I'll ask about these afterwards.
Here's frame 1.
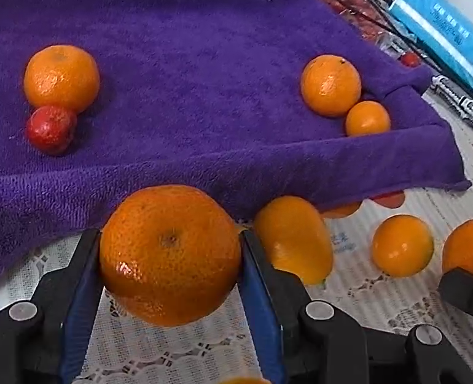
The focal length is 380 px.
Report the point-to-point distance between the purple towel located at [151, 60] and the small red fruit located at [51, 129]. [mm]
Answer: 111
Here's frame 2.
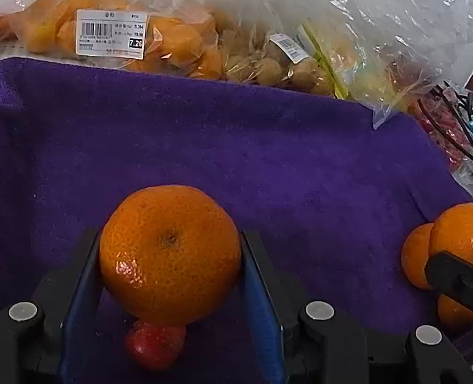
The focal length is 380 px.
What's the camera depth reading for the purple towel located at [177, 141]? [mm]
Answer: 239
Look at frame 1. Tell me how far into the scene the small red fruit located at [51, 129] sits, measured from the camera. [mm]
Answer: 154
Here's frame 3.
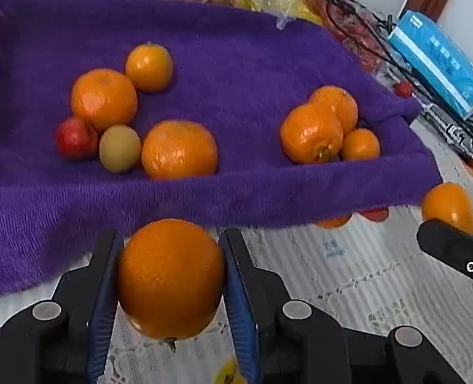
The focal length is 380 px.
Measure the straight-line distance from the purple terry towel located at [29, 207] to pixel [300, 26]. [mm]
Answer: 339
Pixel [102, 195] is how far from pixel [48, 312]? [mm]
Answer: 88
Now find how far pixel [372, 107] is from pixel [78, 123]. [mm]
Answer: 250
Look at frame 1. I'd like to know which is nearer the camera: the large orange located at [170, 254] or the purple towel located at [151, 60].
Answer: large orange
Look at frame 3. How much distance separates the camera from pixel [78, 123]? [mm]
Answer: 191
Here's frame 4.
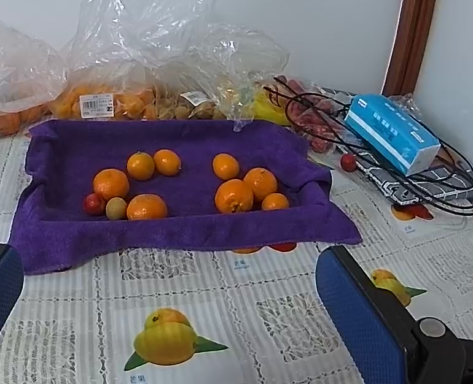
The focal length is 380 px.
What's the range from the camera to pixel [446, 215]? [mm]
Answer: 522
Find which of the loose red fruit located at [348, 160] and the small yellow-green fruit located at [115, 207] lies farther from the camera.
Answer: loose red fruit
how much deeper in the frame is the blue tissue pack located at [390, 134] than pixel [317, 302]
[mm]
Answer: 198
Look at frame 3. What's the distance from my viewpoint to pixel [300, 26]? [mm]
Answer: 376
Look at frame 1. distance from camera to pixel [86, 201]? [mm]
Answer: 129
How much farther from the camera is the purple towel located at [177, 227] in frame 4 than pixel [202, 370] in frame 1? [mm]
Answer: 241
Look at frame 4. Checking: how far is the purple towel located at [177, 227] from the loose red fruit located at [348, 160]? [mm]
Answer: 312
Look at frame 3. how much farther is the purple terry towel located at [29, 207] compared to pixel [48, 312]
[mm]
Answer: 65
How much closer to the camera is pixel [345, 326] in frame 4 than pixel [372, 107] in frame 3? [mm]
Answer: 219
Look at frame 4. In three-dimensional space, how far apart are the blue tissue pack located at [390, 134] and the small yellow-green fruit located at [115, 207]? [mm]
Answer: 432
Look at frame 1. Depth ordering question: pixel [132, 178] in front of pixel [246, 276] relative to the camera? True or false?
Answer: False.
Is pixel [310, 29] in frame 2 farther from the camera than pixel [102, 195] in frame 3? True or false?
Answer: True.
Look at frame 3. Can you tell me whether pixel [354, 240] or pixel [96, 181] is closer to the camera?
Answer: pixel [96, 181]
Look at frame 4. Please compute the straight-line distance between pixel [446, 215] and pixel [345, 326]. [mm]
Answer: 514
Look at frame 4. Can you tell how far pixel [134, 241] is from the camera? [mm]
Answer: 367
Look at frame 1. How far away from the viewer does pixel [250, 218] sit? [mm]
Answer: 180
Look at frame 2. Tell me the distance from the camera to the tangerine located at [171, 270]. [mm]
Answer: 99
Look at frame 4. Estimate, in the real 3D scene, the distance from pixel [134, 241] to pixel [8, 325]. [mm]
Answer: 150
